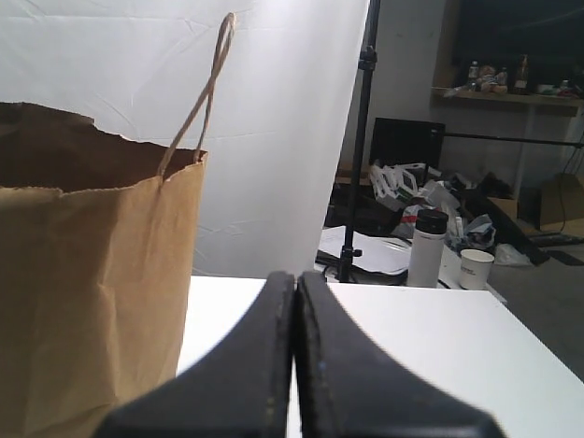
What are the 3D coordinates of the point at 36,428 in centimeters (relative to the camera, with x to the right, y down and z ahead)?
(-12.6, 10.3, 23.3)

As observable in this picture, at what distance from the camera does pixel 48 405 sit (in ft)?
0.753

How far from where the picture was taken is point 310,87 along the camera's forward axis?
3.348 feet

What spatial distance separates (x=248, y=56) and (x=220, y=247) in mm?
440

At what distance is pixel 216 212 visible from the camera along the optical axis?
1068mm

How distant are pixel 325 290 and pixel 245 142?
95.3cm

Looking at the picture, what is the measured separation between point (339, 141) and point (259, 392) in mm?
1002

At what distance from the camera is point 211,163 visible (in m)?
1.033

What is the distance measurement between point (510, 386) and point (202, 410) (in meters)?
0.570

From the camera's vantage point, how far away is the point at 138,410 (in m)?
0.057

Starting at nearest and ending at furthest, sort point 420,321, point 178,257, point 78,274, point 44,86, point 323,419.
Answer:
point 323,419
point 78,274
point 178,257
point 420,321
point 44,86

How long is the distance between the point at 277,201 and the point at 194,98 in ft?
0.969

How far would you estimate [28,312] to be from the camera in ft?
0.679

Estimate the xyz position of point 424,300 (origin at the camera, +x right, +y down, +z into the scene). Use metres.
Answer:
(0.205, 0.125, 0.721)

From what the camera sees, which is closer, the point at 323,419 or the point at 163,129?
the point at 323,419

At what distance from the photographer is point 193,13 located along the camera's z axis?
0.935 m

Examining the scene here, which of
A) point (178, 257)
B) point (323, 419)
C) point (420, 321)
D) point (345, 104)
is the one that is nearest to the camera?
point (323, 419)

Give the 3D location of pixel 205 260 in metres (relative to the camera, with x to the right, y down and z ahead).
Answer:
(-0.206, 0.097, 1.097)

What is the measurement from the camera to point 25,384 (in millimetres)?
220

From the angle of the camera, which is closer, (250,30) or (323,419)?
(323,419)

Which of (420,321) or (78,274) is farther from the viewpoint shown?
(420,321)

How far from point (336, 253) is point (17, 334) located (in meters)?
0.962

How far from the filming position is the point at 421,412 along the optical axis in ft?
0.189
